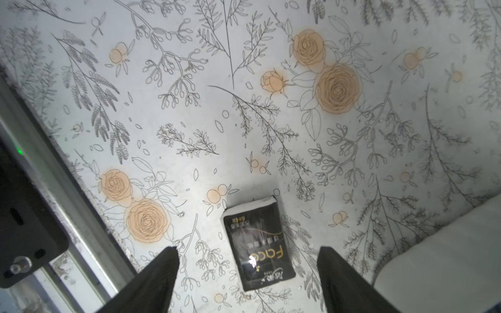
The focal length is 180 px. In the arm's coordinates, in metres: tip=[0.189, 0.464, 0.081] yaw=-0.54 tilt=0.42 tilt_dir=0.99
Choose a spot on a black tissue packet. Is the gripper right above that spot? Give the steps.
Black tissue packet: at (258, 244)
Spot straight below the gripper: (248, 223)
Gap right in the image ≈ 0.008 m
Gap up in the image ≈ -0.016 m
Image right, in the arm's axes = (cos(yaw), sin(yaw)) = (cos(-0.54), sin(-0.54)) = (0.858, -0.514)
Image up, in the arm's axes = (-sin(yaw), cos(yaw)) = (0.514, 0.858)
Move = gap right × image right + gap up × image up = 0.008 × (0.858, -0.514) + (-0.016) × (0.514, 0.858) = (-0.001, -0.018) m
Goal = tip + move = (0.189, 0.464) + (-0.001, -0.018) = (0.188, 0.446) m
Length of the move = √((-0.001)² + (-0.018)²) = 0.018 m
Lined up (within 0.02 m)? 0.018 < 0.02, so yes
